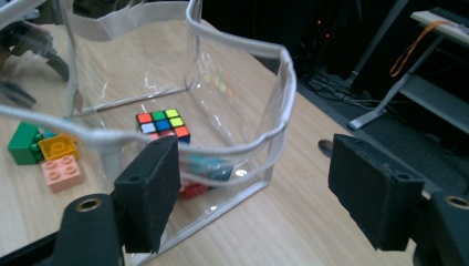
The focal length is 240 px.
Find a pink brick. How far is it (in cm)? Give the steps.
Pixel: (61, 170)
Opposite edges: (57, 159), (67, 187)
Size in pixels = √((67 - 57)² + (187 - 159)²) = 30 px
Real size ≈ 3.6 cm
Depth = focal length · real size / size in pixels = 240 · 3.6 / 30 = 28.8 cm
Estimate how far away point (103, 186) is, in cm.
29.0
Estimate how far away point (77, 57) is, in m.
0.288
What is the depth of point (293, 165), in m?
0.393
